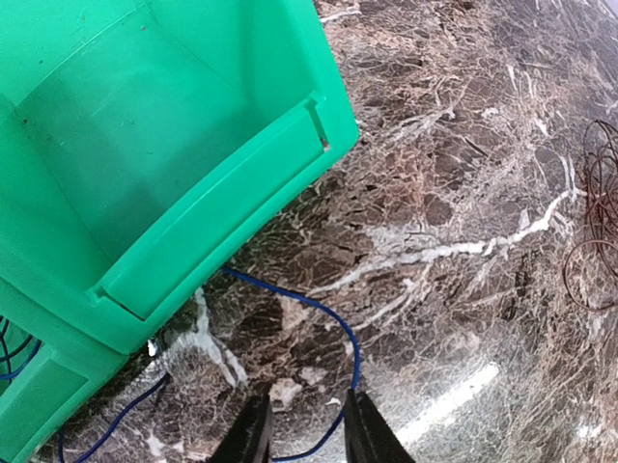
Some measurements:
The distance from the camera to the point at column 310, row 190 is 15cm.
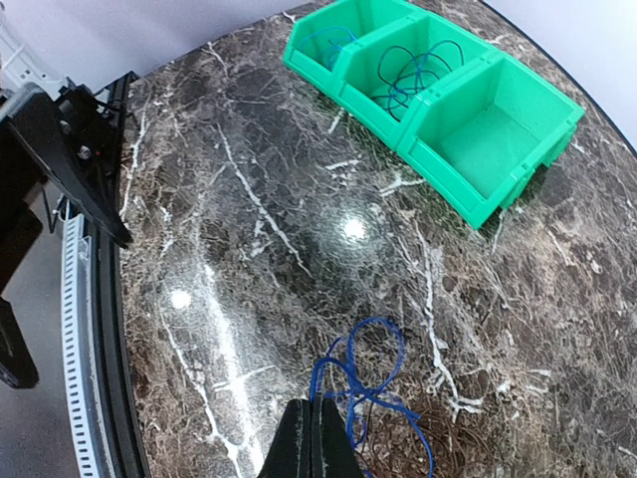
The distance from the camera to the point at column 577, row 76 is 38cm.
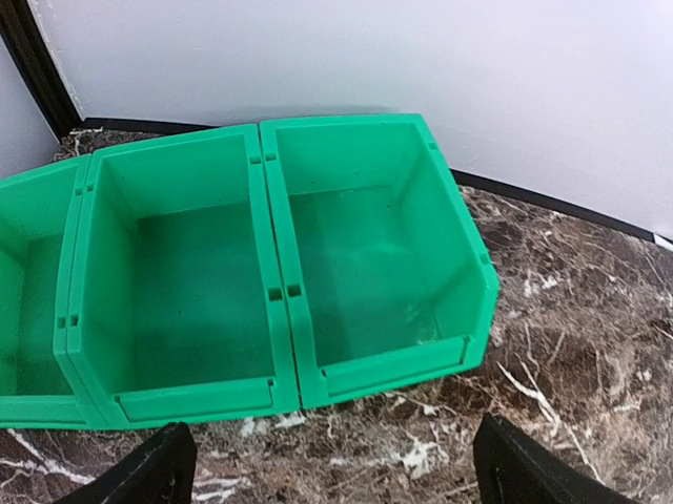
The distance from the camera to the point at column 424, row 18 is 22cm.
